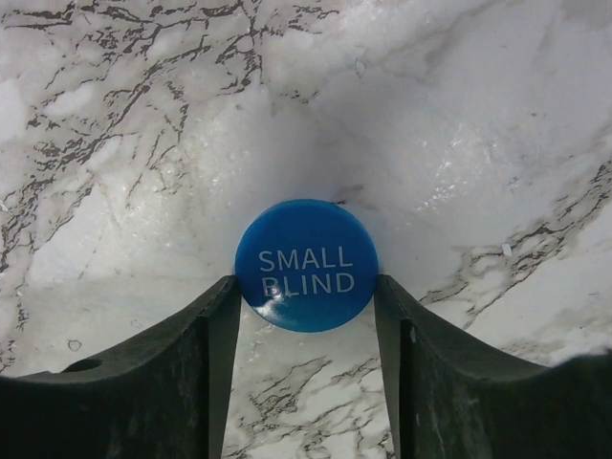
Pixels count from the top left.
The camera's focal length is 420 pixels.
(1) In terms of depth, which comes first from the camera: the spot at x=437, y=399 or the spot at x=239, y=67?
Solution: spot at x=437, y=399
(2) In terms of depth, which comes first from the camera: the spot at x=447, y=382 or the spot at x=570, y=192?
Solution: spot at x=447, y=382
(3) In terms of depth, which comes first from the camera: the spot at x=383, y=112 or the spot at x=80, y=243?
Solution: spot at x=383, y=112
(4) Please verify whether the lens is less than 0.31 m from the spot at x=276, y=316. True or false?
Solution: true
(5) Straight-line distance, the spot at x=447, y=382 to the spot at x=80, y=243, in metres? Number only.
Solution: 0.138
